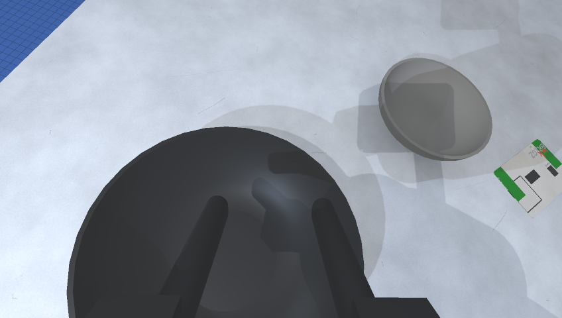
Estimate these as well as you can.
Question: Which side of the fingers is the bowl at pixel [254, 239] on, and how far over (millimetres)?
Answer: About 14 millimetres to the left.

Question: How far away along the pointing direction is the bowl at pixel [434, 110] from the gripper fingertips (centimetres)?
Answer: The bowl at pixel [434, 110]: 16 centimetres.

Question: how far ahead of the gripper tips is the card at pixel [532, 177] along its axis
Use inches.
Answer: 5 inches ahead.

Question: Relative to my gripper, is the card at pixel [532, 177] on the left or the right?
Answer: It's right for the card at pixel [532, 177].

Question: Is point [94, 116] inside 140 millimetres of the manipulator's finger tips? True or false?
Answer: false

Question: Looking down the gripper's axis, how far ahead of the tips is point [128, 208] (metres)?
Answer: Looks like 0.03 metres.

